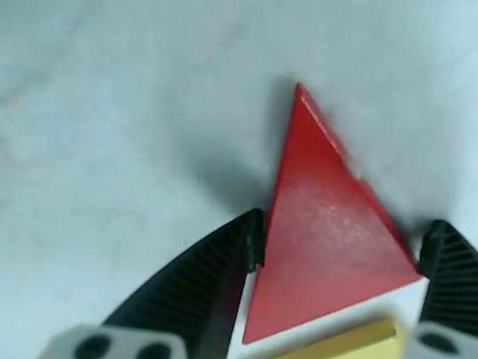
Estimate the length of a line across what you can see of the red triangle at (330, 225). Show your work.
Real size ≈ 4.3 cm
Opposite edges: (271, 213), (401, 241)
Size in pixels = √((401 - 271)² + (241 - 213)²) = 133 px
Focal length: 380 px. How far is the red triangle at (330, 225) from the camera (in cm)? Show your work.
Distance from the camera = focal length × real size / size in pixels = 380 × 4.3 / 133 = 12.3 cm
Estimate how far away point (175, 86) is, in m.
0.110
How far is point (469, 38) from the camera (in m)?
0.094
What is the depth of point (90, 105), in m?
0.116
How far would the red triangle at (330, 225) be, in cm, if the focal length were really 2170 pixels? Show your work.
Distance from the camera = focal length × real size / size in pixels = 2170 × 4.3 / 133 = 70.2 cm
